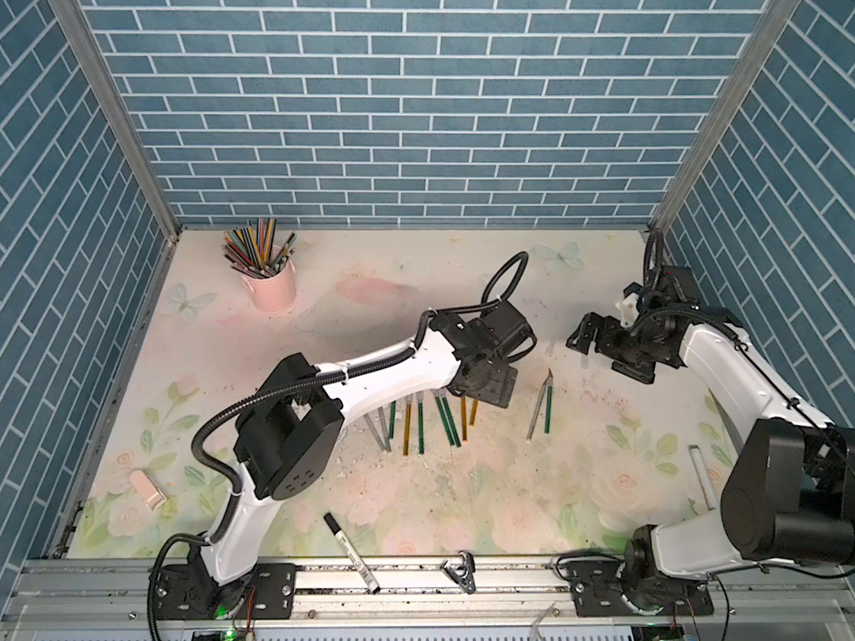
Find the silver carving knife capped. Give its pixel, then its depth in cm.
(532, 426), 91.9 cm
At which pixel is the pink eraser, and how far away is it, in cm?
(151, 495), 81.5 cm
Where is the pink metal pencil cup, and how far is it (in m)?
(276, 293), 1.024 m
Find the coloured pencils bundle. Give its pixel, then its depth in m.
(250, 247), 1.000 m
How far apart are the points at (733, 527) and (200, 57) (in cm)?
104.0
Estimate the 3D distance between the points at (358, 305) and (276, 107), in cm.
43.9
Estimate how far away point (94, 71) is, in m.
0.934
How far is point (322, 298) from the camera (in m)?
1.104
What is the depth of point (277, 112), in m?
1.033
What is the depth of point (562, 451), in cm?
89.4
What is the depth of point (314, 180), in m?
1.169
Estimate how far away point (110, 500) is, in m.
0.839
